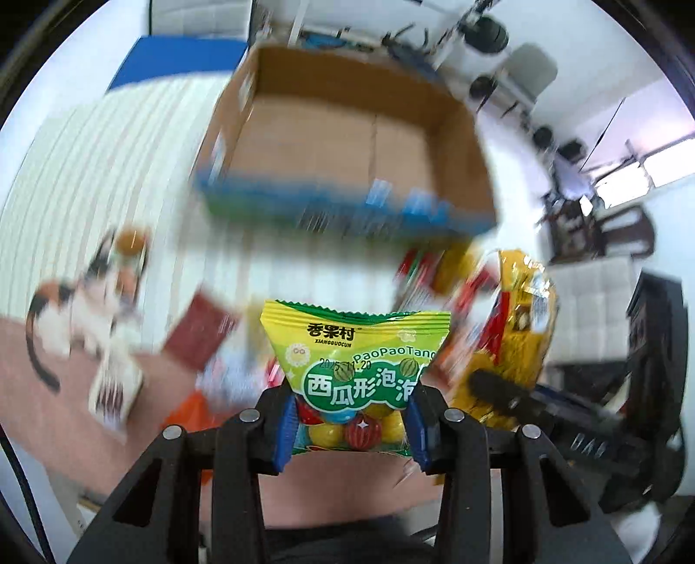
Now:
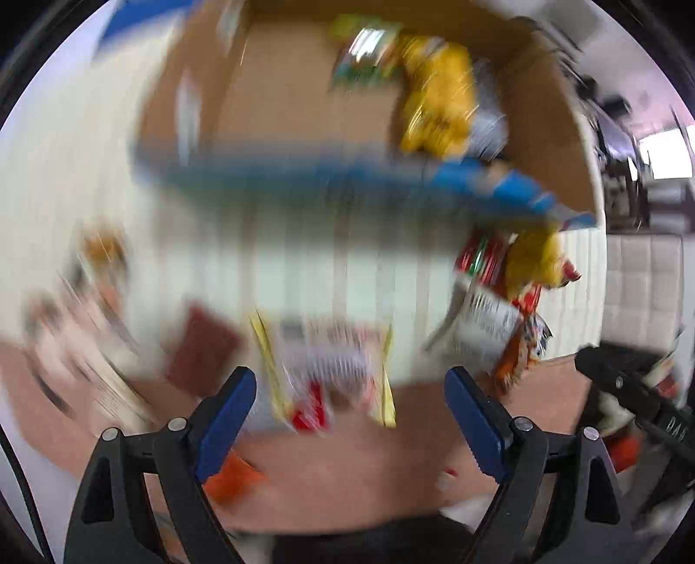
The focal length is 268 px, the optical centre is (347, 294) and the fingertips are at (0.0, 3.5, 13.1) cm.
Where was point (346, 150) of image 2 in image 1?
[318, 182]
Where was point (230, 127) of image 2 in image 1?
[241, 164]
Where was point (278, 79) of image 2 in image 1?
[275, 133]
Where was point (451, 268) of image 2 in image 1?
[392, 279]
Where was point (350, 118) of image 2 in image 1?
[323, 162]
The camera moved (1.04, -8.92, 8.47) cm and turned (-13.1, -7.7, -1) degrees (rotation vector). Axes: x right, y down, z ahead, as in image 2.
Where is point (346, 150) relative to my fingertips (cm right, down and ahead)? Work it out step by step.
Same point in image 1: (318, 182)
Lens distortion: too large to triangulate
Depth by eye ≈ 22.6 cm
Right of the camera ≈ -0.1 cm
Down from the camera ≈ -13.6 cm
From the fingertips = (right, down, depth) − fingertips = (-0.1, -13.6, 22.6) − (0.0, 3.5, 13.1) = (-0.1, -17.1, 9.5) cm
Between the fingers? no
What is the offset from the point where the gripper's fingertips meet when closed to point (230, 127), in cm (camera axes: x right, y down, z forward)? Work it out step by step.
Same point in image 1: (241, 164)
Lens distortion: too large to triangulate
Depth by eye ≈ 20.3 cm
Right of the camera ≈ -11.3 cm
Down from the camera ≈ -16.2 cm
From the fingertips = (right, down, depth) − fingertips = (-11.3, -16.2, 20.3) − (0.0, 3.5, 13.1) = (-11.3, -19.7, 7.2) cm
Between the fingers? no
